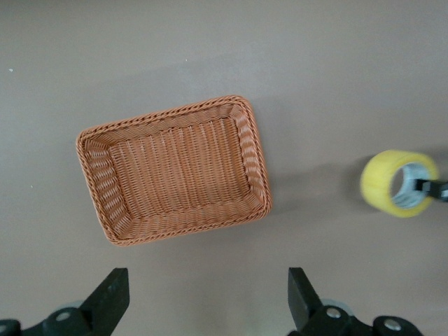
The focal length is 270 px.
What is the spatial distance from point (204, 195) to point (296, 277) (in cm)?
46.1

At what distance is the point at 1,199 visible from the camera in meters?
0.597

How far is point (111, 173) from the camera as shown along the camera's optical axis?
1.884 ft

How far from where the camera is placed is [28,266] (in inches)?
24.60

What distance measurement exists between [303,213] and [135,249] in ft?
1.271

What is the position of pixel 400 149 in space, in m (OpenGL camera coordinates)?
(0.368, 0.047, -0.568)

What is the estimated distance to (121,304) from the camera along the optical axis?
0.141 meters

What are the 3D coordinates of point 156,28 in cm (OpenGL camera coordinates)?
(-13.8, 28.1, -53.3)

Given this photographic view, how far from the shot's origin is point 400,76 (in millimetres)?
542

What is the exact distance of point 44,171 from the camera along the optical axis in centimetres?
58.6

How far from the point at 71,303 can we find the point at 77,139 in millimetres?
393

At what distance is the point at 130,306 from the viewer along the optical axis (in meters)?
0.639

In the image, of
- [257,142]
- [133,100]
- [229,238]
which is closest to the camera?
[257,142]

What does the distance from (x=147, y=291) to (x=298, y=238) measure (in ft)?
1.215

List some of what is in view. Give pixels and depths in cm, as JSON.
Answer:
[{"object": "brown basket", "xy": [174, 168], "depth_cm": 57.9}, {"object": "tape", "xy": [399, 184], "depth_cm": 58.0}]

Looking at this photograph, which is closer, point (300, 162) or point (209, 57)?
point (209, 57)

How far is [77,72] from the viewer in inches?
21.62

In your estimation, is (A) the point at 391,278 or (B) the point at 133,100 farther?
(A) the point at 391,278
